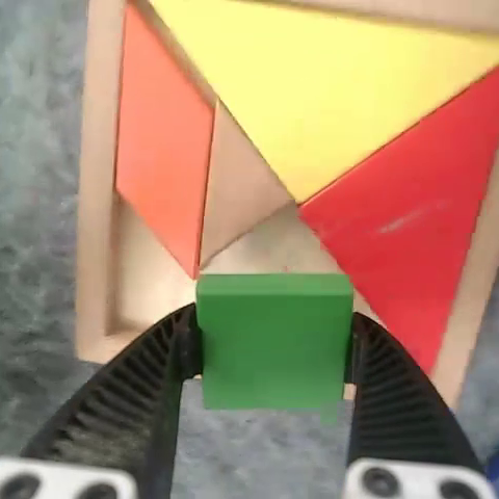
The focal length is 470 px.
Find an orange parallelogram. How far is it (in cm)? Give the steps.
Pixel: (166, 156)
Endpoints: (118, 139), (211, 146)
Apparent span = √((211 − 118)² + (146 − 139)²) = 93 px
Physical span ≈ 2.7 cm
Distance = focal length × physical span / apparent span = 470 × 2.7 / 93 = 13.6 cm
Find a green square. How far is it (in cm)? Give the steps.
Pixel: (274, 338)
Endpoints: (202, 340), (351, 340)
Apparent span = 351 − 202 = 149 px
Physical span ≈ 3.8 cm
Distance = focal length × physical span / apparent span = 470 × 3.8 / 149 = 12.0 cm
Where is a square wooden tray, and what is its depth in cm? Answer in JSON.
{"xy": [98, 209], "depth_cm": 14.0}
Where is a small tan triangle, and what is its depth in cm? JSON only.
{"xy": [238, 198], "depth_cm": 13.6}
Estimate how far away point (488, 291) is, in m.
0.14
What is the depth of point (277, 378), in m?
0.12
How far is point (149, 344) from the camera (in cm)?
10.6
